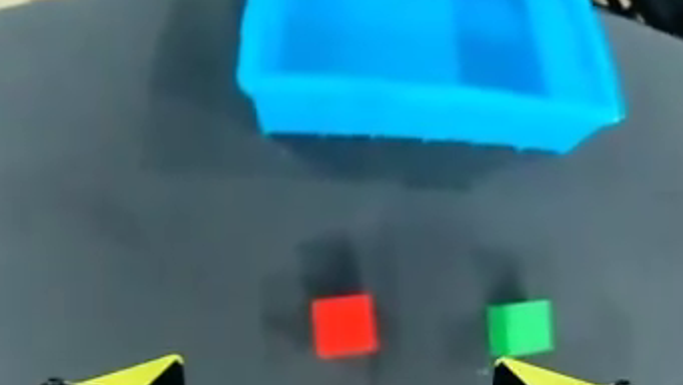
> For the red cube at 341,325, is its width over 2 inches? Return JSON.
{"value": false}
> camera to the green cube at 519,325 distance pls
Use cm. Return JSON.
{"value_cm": 22.2}
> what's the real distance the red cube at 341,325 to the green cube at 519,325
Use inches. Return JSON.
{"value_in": 4.1}
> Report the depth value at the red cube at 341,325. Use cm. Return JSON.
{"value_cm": 21.7}
